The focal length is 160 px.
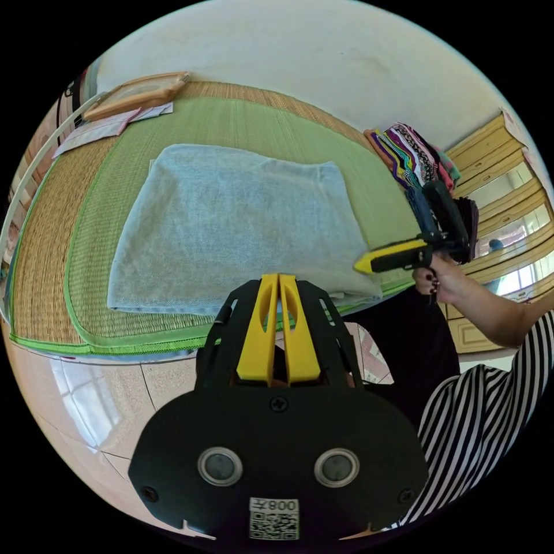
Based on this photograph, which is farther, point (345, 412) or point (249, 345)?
point (249, 345)

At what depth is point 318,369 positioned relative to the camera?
0.064 meters

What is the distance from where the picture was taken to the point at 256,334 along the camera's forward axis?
0.256ft

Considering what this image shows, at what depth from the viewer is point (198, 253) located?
229 millimetres

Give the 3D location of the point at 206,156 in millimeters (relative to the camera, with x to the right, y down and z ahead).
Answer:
(-150, -257, 253)

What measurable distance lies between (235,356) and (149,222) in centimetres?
26.5

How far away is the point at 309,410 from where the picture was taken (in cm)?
4.5

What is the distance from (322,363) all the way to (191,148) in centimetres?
41.3

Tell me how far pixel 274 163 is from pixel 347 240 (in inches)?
9.98

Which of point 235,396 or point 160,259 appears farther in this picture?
point 160,259

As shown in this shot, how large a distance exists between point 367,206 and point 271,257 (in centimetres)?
45.6

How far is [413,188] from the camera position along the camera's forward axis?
2.408 feet

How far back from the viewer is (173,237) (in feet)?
0.707

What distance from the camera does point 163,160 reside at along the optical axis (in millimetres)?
215

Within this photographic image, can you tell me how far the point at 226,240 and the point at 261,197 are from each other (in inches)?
4.66

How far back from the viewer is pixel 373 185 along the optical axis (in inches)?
22.88

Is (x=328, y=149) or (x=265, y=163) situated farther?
(x=328, y=149)

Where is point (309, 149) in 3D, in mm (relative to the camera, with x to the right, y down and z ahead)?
(105, -489, 473)

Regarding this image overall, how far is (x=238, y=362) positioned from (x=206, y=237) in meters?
0.225

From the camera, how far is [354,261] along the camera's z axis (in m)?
0.362

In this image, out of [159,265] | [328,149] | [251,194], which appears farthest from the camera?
[328,149]

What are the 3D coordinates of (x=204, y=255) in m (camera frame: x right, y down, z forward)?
(-0.117, -0.042, 0.233)

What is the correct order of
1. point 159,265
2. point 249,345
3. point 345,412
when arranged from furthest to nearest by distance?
point 159,265 → point 249,345 → point 345,412
